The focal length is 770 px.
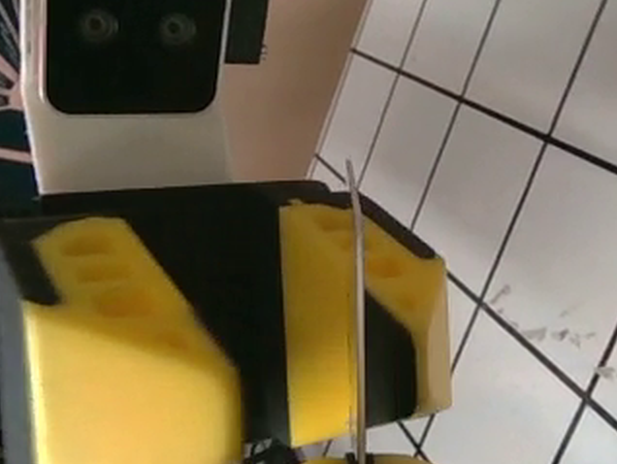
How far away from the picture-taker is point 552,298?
1.257 ft

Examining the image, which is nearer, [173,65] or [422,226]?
[173,65]

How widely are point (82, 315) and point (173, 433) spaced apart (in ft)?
0.075

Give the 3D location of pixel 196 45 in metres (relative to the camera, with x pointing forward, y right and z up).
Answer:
(0.184, -0.027, 0.045)

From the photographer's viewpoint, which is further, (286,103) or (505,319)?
(286,103)

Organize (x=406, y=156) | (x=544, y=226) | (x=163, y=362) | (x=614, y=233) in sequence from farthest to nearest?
(x=406, y=156) → (x=544, y=226) → (x=614, y=233) → (x=163, y=362)

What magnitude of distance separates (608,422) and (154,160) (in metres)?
0.245

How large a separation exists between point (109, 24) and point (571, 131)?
0.934 feet

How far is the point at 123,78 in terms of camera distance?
7.11 inches

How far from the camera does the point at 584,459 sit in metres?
0.342

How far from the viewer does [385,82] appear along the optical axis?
1.977 feet

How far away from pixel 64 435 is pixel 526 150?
35.3cm

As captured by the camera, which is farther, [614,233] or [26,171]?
[26,171]

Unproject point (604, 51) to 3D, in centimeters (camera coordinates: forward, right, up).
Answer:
(38.2, 15.1, 9.2)

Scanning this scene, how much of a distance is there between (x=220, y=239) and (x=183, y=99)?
0.116 feet

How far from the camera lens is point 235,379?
0.383ft

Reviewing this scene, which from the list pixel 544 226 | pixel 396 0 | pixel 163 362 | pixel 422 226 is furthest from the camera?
pixel 396 0

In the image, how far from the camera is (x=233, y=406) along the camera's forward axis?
11.5 cm

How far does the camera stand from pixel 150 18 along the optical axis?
0.582 feet

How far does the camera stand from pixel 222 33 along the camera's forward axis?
186mm

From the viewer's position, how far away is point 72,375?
11.7 centimetres

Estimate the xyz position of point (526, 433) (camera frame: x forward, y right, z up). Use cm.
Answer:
(38.0, 11.0, -10.1)

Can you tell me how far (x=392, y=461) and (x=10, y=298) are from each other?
72mm
